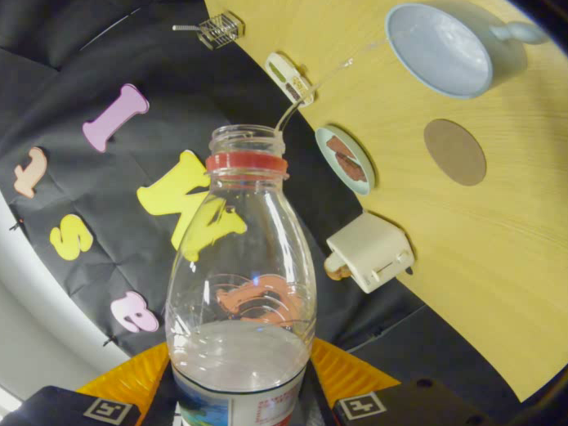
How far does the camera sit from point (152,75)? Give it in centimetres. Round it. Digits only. 72
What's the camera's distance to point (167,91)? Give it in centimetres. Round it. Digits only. 74
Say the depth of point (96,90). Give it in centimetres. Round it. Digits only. 73
